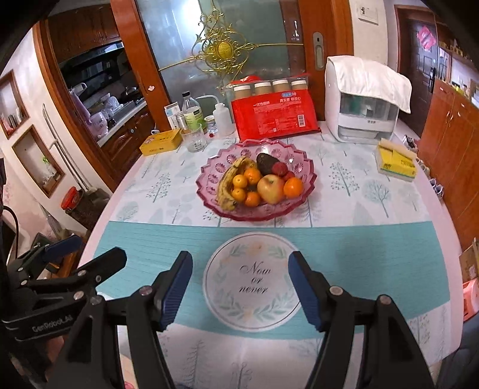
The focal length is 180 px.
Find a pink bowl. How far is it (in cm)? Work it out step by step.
Pixel: (296, 161)
Endpoints: (196, 184), (316, 176)
Size in the image = √((316 - 196)² + (184 - 176)²) = 120 px
Physical size ≈ 26.9 cm
Depth = focal length × physical size / size in the image = 180 × 26.9 / 120 = 40.4 cm
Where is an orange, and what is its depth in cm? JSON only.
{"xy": [293, 187], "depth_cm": 35.3}
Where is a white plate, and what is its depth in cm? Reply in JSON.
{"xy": [248, 289], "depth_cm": 31.4}
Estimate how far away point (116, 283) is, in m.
0.356
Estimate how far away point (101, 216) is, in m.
0.525
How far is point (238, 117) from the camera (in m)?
0.538
